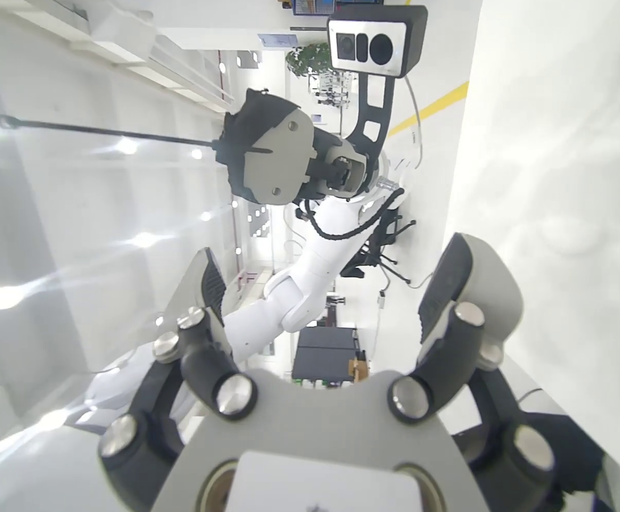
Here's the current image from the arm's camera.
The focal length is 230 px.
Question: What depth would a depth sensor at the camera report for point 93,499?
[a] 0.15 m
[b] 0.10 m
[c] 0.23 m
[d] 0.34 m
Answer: c

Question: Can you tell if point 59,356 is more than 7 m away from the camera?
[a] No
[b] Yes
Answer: a

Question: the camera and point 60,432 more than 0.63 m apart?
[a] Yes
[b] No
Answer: b

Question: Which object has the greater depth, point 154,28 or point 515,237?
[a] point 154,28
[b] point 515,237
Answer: a

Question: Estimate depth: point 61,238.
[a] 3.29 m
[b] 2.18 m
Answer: a

